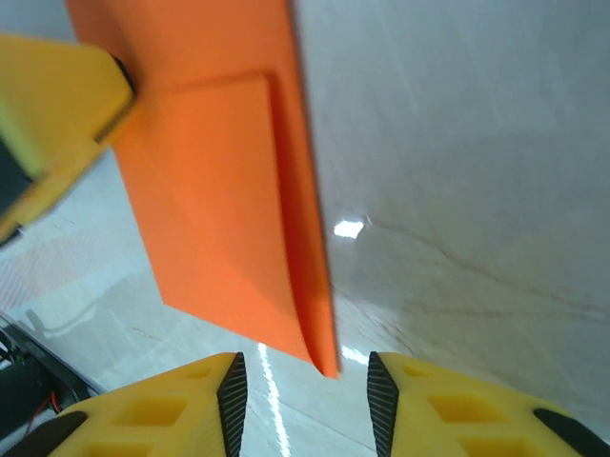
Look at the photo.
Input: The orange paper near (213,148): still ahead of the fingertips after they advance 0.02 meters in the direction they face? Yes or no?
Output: yes
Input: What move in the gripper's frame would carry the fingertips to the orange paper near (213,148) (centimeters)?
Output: left: 2.7 centimeters, up: 4.6 centimeters, forward: 4.0 centimeters
